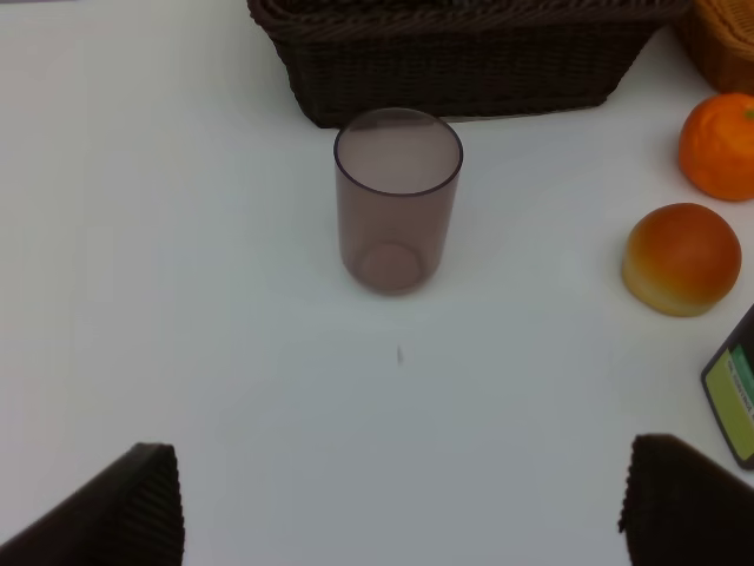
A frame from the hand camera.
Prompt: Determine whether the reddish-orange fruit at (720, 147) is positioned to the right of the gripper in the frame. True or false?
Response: true

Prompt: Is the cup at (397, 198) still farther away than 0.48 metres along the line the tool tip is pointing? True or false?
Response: false

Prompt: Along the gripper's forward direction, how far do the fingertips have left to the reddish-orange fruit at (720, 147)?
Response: 0.365 metres

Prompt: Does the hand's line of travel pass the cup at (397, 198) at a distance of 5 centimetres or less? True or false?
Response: true

